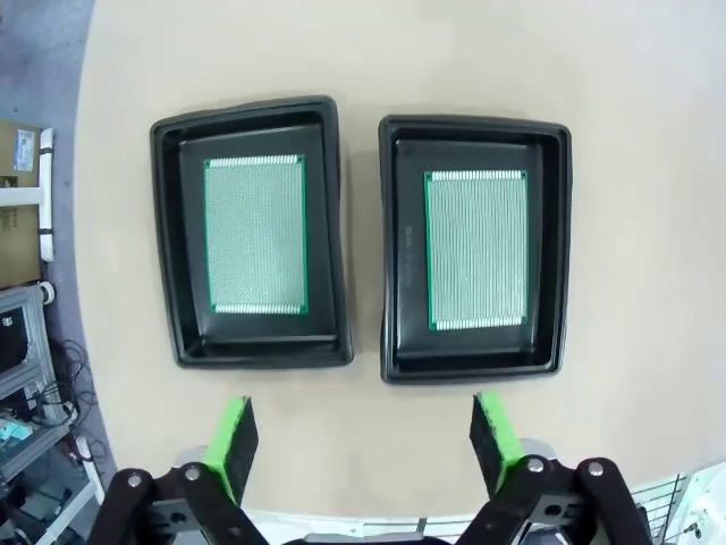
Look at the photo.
Input: Tell me if the surface at (517, 59) is nearer to the camera than 43 centimeters.
Output: yes
Input: Can you estimate how far the surface at (83, 478) is from the surface at (27, 439)? Tell me briefly.
Output: Estimated: 50.0 centimeters.
Input: Of the surface at (83, 478) and the surface at (441, 408), which has the smaller depth? Tell me briefly.
Output: The closer one is the surface at (441, 408).
Input: Estimate how far the surface at (517, 59) lies from the surface at (96, 134) in the physical scene. Tell me briefly.
Output: Around 35.7 centimeters.
Input: Please determine how far apart the surface at (545, 379) and the surface at (488, 181) are. Tell me briefly.
Output: They're about 17.3 centimeters apart.
Input: Find out if the surface at (27, 439) is farther than 200 centimeters from the camera
Output: no
